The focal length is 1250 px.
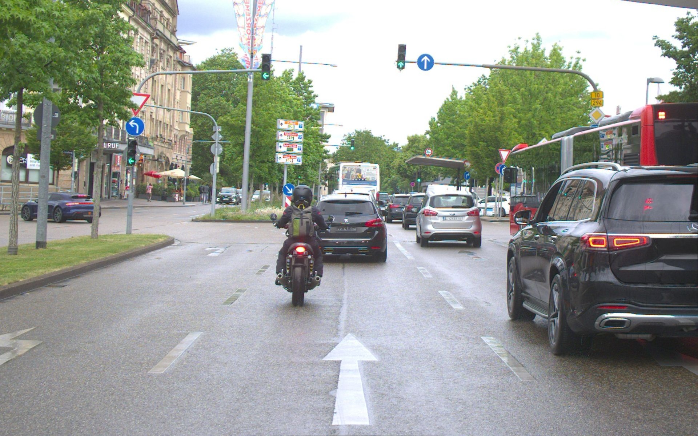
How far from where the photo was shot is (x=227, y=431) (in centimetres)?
801

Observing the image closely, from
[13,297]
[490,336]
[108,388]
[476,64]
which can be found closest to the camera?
[108,388]

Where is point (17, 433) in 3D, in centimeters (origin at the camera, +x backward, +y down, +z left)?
(-799, 140, 211)

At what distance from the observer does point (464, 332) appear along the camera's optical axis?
13879 millimetres

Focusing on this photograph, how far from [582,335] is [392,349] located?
2.16 metres

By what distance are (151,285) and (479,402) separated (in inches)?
436

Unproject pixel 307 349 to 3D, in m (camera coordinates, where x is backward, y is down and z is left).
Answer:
(-12.15, 1.32, 0.38)

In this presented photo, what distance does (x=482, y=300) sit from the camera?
17817 mm

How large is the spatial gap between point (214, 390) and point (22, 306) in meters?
7.56

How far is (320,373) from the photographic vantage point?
10.7 meters

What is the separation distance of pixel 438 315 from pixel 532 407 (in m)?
6.31

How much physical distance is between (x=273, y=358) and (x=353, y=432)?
11.6 feet

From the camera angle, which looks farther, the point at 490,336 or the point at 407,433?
the point at 490,336

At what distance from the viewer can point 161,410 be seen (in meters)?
8.69

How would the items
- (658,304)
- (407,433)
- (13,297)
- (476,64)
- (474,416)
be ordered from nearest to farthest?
(407,433) < (474,416) < (658,304) < (13,297) < (476,64)

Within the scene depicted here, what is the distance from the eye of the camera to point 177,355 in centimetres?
1159

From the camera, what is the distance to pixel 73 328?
44.4 feet

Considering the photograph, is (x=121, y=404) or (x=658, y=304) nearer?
(x=121, y=404)

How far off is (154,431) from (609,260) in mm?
4500

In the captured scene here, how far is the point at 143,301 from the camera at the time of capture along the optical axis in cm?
1695

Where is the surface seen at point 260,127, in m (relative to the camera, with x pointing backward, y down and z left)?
(-62.52, -4.28, 4.31)

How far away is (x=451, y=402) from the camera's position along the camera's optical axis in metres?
9.24

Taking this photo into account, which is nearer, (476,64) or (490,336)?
(490,336)
